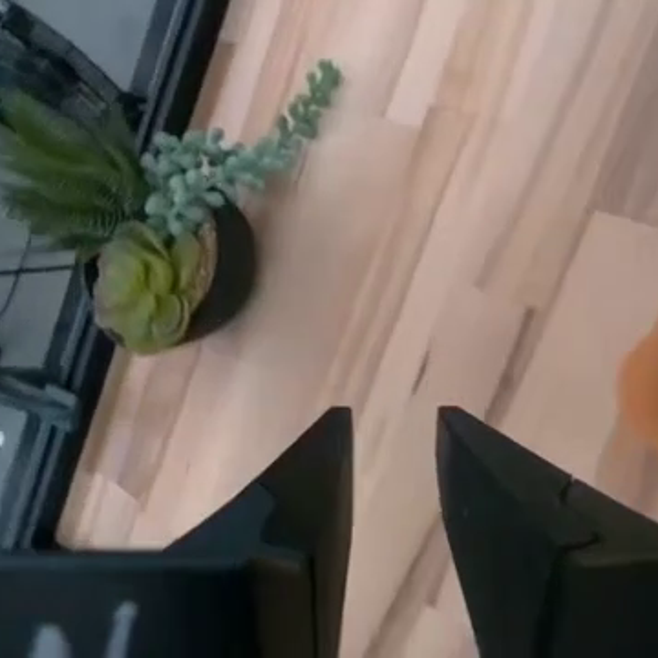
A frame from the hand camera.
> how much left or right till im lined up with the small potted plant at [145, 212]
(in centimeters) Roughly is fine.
Left 11 cm
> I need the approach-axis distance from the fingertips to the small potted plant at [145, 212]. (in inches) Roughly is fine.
Approximately 8 in
